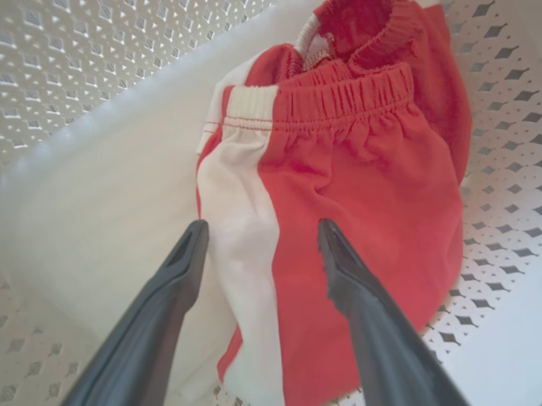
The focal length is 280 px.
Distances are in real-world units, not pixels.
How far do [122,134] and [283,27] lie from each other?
0.383 feet

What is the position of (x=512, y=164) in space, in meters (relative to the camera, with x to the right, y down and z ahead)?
(0.143, -0.023, 0.158)

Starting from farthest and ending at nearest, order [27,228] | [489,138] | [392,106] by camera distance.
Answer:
[489,138]
[27,228]
[392,106]

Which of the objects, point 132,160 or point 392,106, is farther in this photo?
point 132,160

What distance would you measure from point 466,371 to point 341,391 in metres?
0.056

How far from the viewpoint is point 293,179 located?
0.115 meters

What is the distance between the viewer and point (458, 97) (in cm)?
14.5

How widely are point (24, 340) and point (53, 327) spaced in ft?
0.053

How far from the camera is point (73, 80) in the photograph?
0.122 metres

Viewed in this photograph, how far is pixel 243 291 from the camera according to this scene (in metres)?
0.110

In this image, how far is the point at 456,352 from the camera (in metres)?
0.129

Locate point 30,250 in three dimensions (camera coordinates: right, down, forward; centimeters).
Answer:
(-12.6, 2.5, 14.0)

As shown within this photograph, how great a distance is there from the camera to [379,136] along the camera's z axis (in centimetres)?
12.1

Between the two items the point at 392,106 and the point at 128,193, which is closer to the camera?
the point at 392,106

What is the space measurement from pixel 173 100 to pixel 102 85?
3.7cm

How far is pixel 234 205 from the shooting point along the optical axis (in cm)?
10.9

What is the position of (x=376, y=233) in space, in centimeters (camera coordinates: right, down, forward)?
(4.9, 1.4, 12.8)

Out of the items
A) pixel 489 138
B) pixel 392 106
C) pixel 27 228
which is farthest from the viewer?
pixel 489 138

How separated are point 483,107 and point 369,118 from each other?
0.315 feet

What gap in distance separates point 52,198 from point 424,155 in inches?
7.57

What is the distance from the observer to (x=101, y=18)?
0.108 meters

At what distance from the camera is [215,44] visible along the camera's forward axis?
0.157m

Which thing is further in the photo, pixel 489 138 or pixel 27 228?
pixel 489 138
